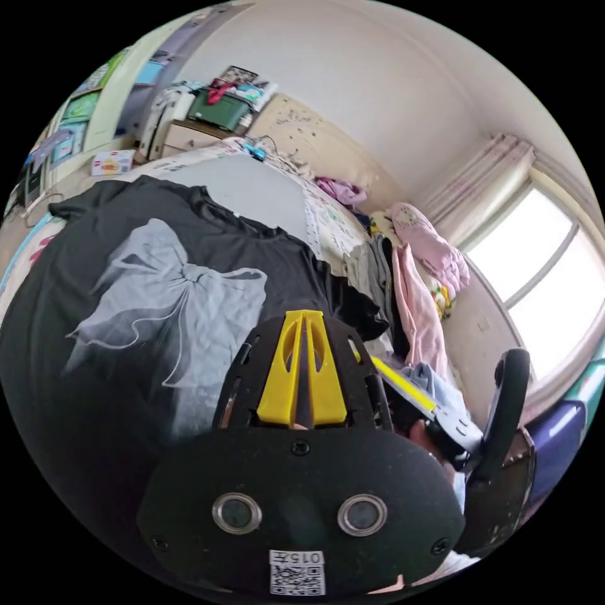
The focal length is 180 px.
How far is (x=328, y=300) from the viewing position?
1.356 feet

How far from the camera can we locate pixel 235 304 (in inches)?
9.95

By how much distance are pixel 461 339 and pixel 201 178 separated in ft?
6.572

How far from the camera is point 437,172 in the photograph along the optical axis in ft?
4.902

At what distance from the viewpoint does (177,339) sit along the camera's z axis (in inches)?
6.80

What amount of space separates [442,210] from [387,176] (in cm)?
76.0

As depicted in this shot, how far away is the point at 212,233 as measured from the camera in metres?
0.305

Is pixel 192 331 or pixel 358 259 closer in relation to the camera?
pixel 192 331

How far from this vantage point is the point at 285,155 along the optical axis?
1.223m

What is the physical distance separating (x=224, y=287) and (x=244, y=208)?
0.317 metres

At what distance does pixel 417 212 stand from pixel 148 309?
5.863 feet

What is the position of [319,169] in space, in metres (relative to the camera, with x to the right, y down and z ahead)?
(0.149, -1.479, 1.547)

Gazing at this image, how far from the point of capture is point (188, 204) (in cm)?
30.5

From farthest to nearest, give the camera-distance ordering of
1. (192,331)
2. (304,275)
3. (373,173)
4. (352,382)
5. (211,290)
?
1. (373,173)
2. (304,275)
3. (211,290)
4. (192,331)
5. (352,382)

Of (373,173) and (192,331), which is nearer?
(192,331)

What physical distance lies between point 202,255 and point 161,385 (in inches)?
8.36

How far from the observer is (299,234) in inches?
21.84

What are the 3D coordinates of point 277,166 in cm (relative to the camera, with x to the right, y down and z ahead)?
(-22.1, -113.4, 113.9)

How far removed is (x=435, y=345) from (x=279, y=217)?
62.4 cm

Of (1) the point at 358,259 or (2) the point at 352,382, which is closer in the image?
(2) the point at 352,382

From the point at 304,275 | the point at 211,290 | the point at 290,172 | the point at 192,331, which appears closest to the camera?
the point at 192,331

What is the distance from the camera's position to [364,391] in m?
0.068

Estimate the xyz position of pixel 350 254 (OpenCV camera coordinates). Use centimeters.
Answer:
(17.3, -20.5, 64.1)
